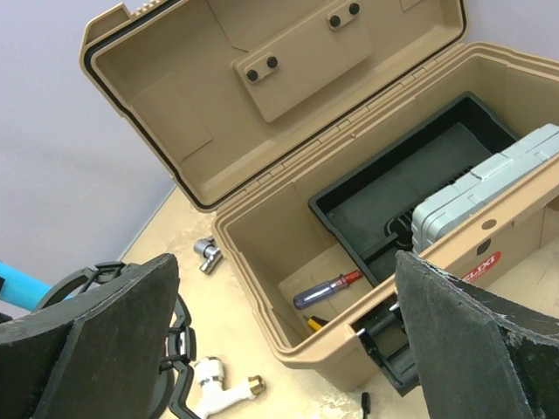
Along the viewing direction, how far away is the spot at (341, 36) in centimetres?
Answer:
47 cm.
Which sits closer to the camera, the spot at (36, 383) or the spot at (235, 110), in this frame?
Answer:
The spot at (36, 383).
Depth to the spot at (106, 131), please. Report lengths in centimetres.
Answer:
83 cm.
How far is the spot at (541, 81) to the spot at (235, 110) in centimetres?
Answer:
37 cm.
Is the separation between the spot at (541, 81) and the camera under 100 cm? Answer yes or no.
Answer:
Yes.
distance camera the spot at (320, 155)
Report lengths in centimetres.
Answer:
50 cm.
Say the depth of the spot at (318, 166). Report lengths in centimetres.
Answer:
50 cm.
